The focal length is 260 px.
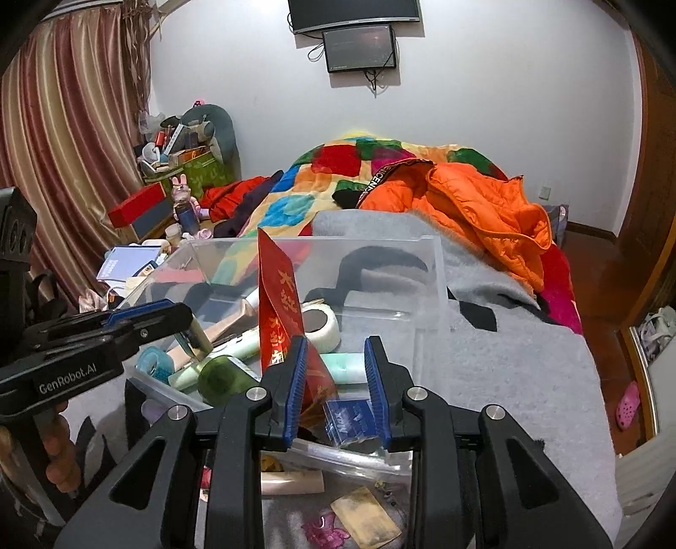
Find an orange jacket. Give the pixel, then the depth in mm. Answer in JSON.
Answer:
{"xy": [478, 203], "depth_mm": 349}

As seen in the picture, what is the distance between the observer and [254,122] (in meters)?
1.512

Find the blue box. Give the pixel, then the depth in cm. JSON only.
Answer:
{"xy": [349, 422], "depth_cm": 12.2}

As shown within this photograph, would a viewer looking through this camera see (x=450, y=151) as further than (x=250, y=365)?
Yes

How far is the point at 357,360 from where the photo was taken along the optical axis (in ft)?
0.589

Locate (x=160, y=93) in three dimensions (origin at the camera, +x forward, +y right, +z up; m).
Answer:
(1.370, -1.414, 1.535)

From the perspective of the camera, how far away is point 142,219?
3.091ft

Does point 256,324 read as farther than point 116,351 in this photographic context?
Yes

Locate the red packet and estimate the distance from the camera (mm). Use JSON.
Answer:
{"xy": [281, 304], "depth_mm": 150}

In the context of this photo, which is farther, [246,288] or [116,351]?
[246,288]

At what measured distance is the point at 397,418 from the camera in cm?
6.8

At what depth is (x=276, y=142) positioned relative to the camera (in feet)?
5.236

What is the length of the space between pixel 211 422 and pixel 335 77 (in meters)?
1.718

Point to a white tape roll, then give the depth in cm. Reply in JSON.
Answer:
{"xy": [321, 325], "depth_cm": 20.2}

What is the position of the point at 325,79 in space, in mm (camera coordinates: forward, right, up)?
(1245, -42, 1223)

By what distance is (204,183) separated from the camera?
4.892ft

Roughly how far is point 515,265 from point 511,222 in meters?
0.128

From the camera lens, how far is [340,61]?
108.9 centimetres

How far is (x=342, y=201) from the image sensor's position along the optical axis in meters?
0.626

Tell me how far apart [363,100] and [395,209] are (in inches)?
51.18

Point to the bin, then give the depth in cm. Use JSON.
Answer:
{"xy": [380, 245], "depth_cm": 19.9}

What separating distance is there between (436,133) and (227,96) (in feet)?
4.688
